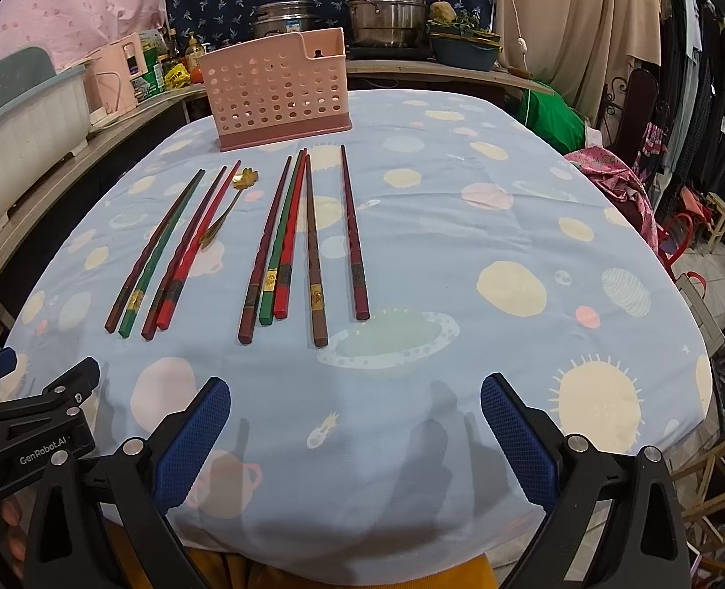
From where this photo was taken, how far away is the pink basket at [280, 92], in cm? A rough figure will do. 32
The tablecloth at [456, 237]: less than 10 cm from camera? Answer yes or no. no
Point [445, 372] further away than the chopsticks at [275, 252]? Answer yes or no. no
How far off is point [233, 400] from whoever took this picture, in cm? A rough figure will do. 14
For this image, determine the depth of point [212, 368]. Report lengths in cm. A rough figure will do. 15
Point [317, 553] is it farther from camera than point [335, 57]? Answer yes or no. no
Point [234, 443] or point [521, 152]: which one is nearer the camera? point [234, 443]
